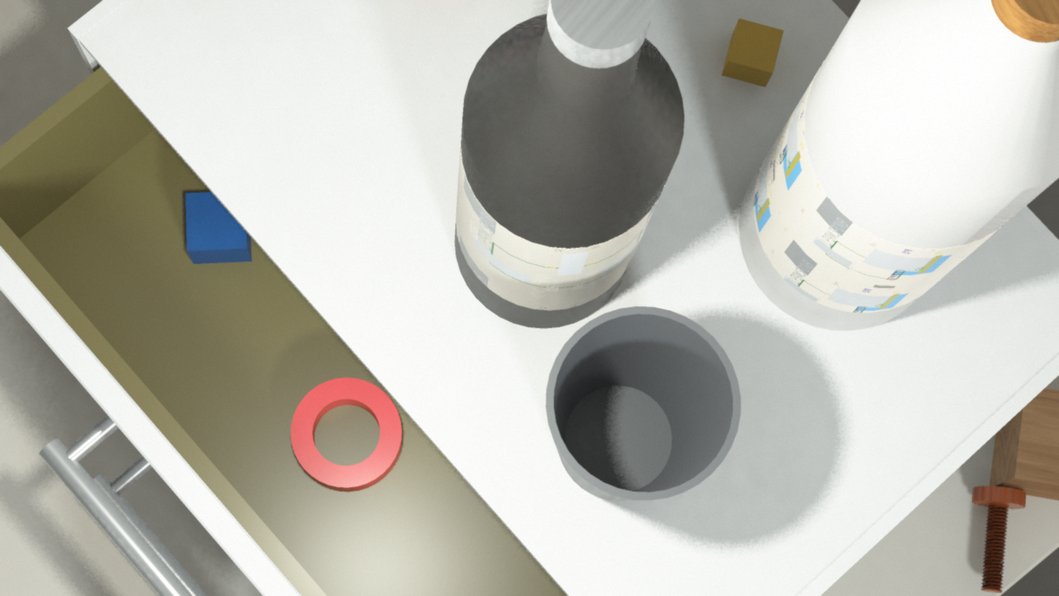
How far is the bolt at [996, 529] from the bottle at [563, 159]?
54.3 cm
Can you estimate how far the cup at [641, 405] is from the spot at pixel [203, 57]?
24.3 cm
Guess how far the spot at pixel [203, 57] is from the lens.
88.9 cm
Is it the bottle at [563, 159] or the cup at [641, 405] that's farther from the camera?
the cup
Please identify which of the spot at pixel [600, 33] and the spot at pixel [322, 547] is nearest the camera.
the spot at pixel [600, 33]
